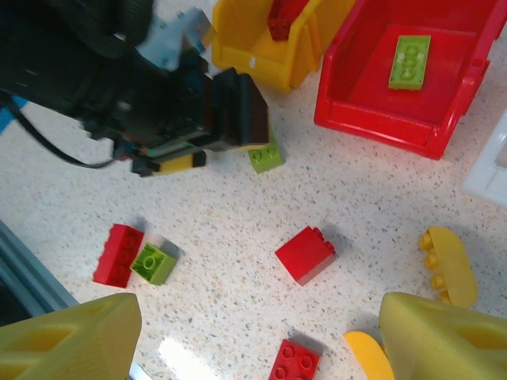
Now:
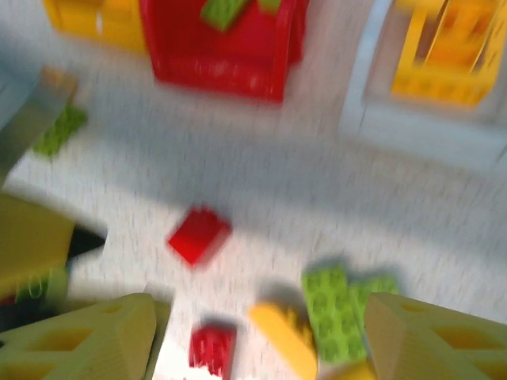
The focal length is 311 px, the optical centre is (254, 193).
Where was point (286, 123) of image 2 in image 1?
[403, 171]
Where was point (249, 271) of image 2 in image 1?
[344, 300]
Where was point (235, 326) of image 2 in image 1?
[322, 350]
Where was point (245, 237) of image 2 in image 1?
[346, 266]
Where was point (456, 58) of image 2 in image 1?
out of view
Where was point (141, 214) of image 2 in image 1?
[250, 225]
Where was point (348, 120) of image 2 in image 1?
[476, 177]
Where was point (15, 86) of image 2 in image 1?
moved
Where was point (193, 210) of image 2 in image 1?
[307, 229]
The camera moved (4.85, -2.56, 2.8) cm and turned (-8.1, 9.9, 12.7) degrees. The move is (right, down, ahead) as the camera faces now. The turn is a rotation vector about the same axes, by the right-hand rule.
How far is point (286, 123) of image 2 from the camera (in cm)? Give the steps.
In image 1: (403, 171)
Lens distortion: small
Corrected for the turn = (403, 171) rotated by (8.1, -9.9, -12.7) degrees = (332, 104)
Parallax in x = 332 - 286 = 46 px
Pixels from centre = 332 - 254 = 78 px
Depth = (focal length · move right - pixels from centre · move ahead) / parallax = (311 · 4.85 - 78 · 2.8) / 46 = (1508.35 - 218.4) / 46 = 1289.95 / 46 = 28.0 cm
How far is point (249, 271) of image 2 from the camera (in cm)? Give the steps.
In image 1: (344, 300)
Lens distortion: small
Corrected for the turn = (344, 300) rotated by (8.1, -9.9, -12.7) degrees = (301, 235)
Parallax in x = 301 - 249 = 52 px
Pixels from centre = 301 - 254 = 47 px
Depth = (focal length · move right - pixels from centre · move ahead) / parallax = (311 · 4.85 - 47 · 2.8) / 52 = (1508.35 - 131.6) / 52 = 1376.75 / 52 = 26.5 cm
